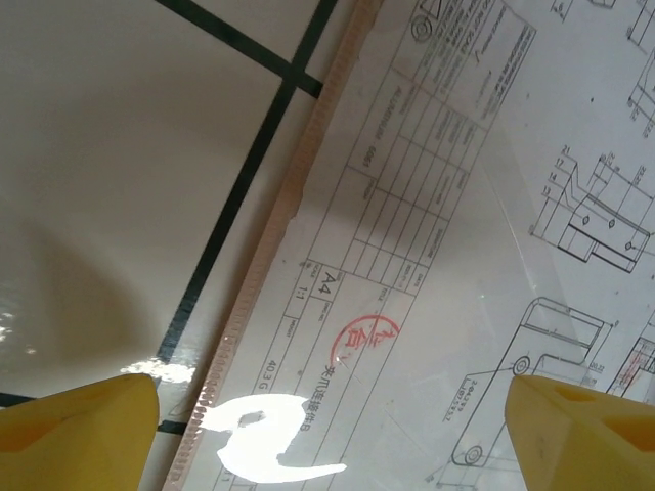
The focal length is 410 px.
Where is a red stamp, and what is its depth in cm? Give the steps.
Pixel: (372, 329)
Endpoints: (332, 348), (392, 321)
Span in pixels = sqrt((392 - 332)^2 + (348 - 321)^2) = 66 px
True span: about 2.1 cm
Depth = focal length * true span / span in pixels = 410 * 2.1 / 66 = 13.0 cm
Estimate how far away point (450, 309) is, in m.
0.134
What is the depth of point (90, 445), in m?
0.069
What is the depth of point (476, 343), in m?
0.143
